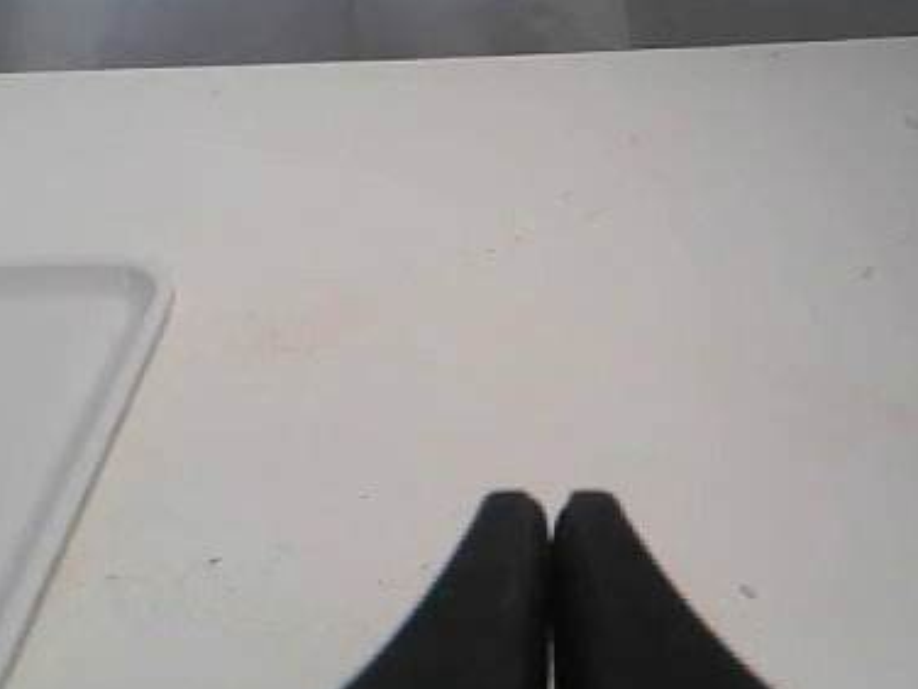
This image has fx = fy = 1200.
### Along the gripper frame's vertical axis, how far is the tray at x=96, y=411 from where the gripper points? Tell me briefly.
Go 10.7 cm down.

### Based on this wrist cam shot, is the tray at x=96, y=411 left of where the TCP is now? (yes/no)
yes

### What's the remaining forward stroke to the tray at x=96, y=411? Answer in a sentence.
Projected onto the approach axis, the distance from the fingertips to the tray at x=96, y=411 comes to 28.7 cm.

